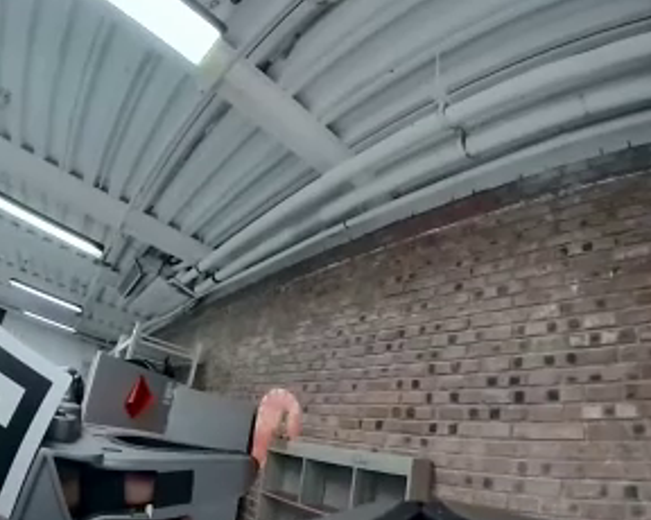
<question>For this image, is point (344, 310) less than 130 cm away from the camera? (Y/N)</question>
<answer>N</answer>
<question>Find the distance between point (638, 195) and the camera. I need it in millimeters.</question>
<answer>Somewhere near 924 mm.</answer>
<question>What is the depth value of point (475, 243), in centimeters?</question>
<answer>It's 139.5 cm away.</answer>
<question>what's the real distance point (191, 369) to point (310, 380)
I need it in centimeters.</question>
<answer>They're about 174.5 cm apart.</answer>
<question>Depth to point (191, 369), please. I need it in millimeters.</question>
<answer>Roughly 3061 mm from the viewpoint.</answer>
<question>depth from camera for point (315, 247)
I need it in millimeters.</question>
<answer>That's 2388 mm.</answer>
